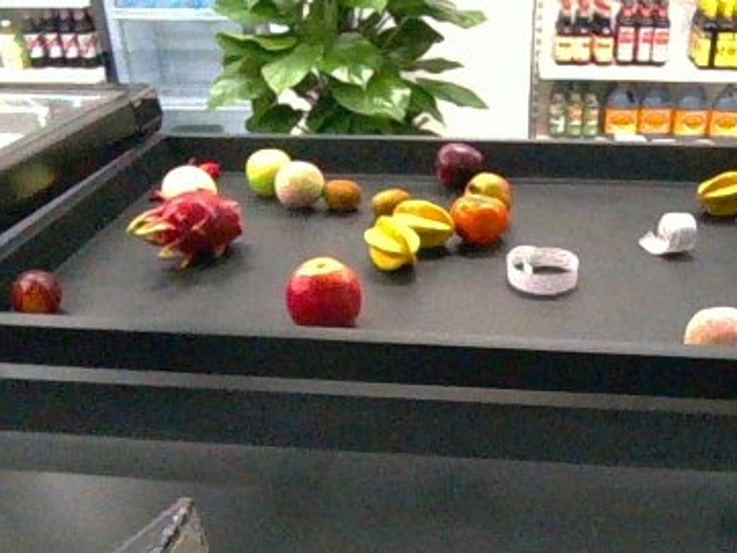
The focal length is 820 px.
Seen from the camera, the spot at (551, 244) lies at a depth of 121.5 centimetres.
Comparing the spot at (387, 187) and the spot at (351, 486), the smaller distance from the camera belongs to the spot at (351, 486).
Between the spot at (162, 244) and the spot at (735, 515), the nearer to the camera turns out to be the spot at (735, 515).
In camera coordinates, the spot at (29, 277) has a depth of 106.5 centimetres.
The spot at (684, 291) and the spot at (387, 187) sit about 59.0 centimetres from each other.
